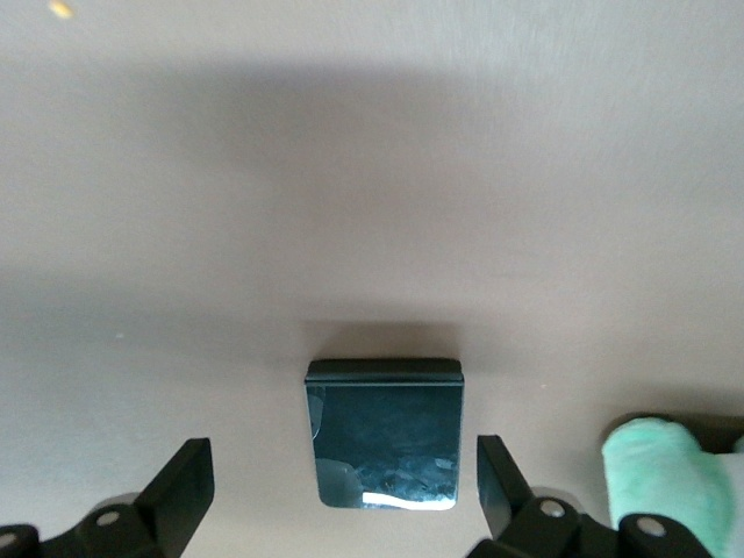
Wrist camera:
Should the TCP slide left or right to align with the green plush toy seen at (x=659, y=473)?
Right
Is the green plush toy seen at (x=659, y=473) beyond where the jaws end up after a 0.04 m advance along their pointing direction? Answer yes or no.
No
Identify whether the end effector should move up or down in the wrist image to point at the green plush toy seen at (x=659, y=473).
Down
